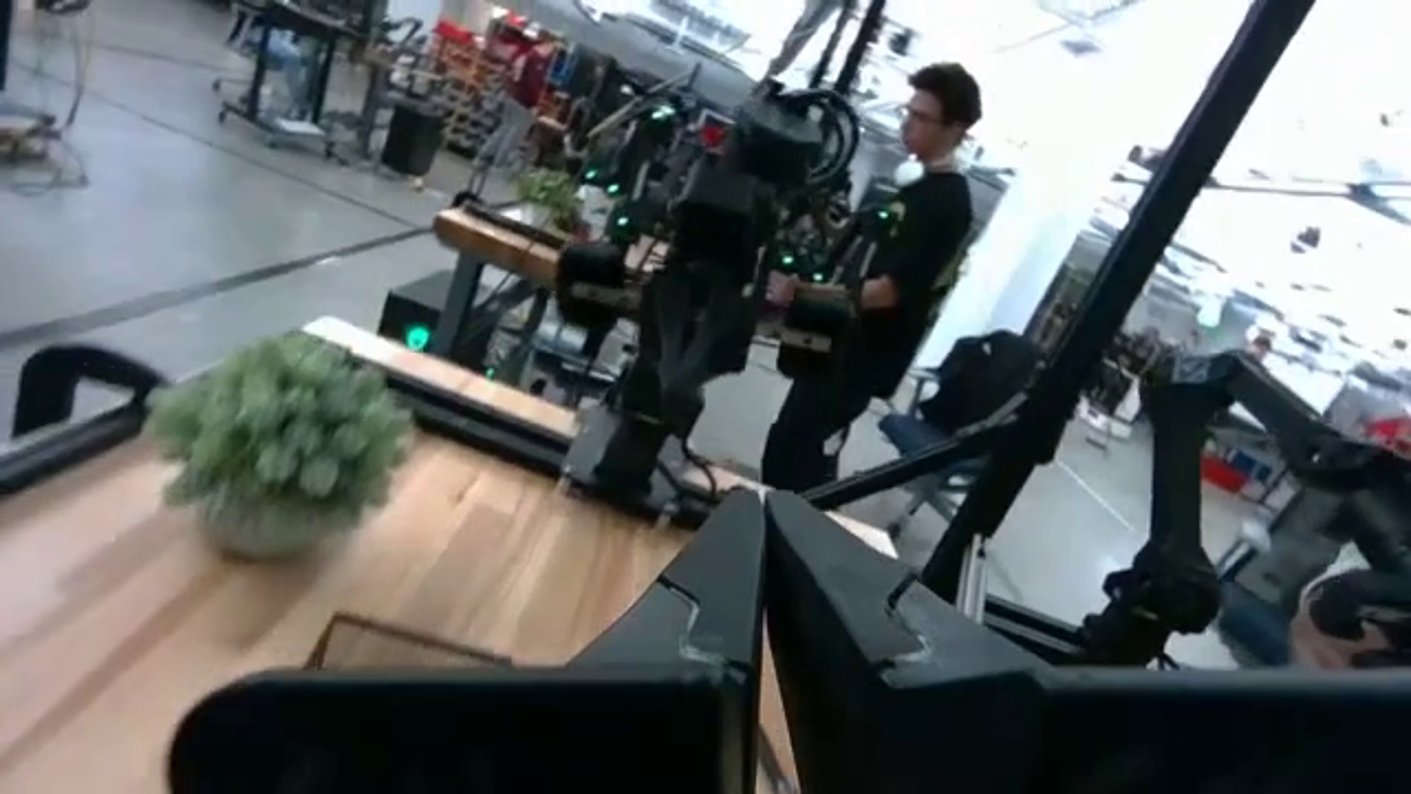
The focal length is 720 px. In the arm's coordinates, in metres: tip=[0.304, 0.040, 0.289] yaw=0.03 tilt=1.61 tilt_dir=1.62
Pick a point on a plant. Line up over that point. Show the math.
Plant: at (287, 428)
Going straight down, the gripper lands: below the picture
Offset right in the picture: about -0.215 m
Offset up in the picture: about 0.306 m
Picture right, in the arm's axes = (cos(yaw), sin(yaw)) = (cos(0.03), sin(0.03)) = (1.000, 0.030)
Picture up, in the arm's axes = (-sin(yaw), cos(yaw)) = (-0.030, 1.000)
Move = offset right * picture right + offset up * picture up = -0.215 * (1.000, 0.030) + 0.306 * (-0.030, 1.000) = (-0.224, 0.300) m
New position = tip + move = (0.304, 0.040) + (-0.224, 0.300) = (0.080, 0.340) m
Distance to move = sqrt((-0.224)^2 + 0.300^2) = 0.374 m
Lined up to begin with (within 0.02 m)? 0.374 >= 0.02, so no
